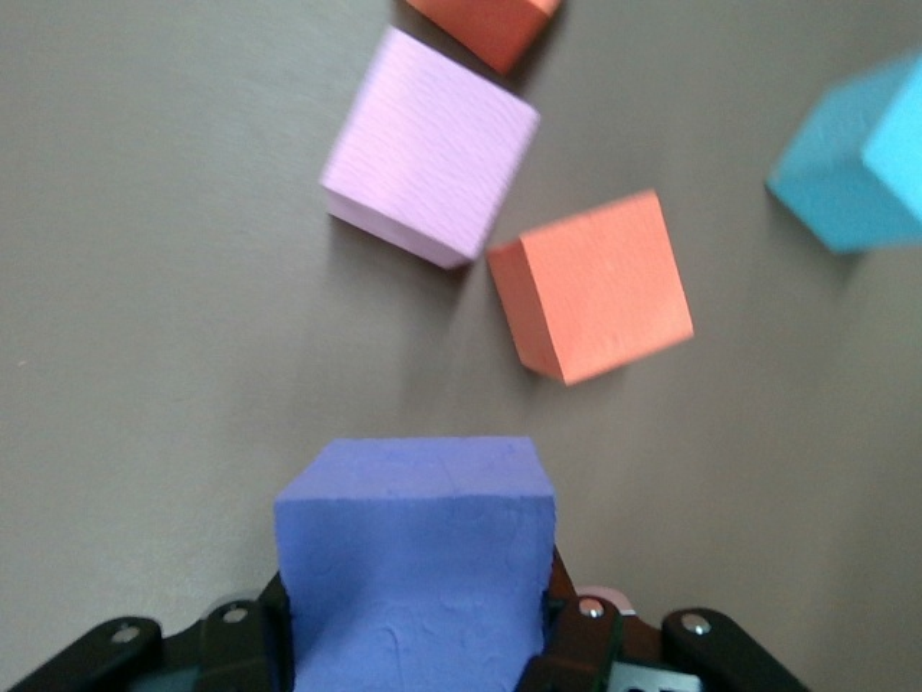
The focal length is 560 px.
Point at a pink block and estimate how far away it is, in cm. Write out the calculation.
Pixel: (431, 146)
Edge pixels: (349, 115), (509, 190)
Apparent size = √((509 − 349)² + (190 − 115)²) = 177 px
Real size ≈ 6.2 cm
Depth = focal length × real size ÷ apparent size = 560 × 6.2 ÷ 177 = 19.6 cm
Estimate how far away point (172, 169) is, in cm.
23.9
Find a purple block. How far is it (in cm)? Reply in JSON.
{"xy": [415, 548], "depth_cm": 12.1}
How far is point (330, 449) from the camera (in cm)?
15.7
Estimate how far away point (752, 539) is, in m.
0.317
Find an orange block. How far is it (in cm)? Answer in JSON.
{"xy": [594, 286], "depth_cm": 22.2}
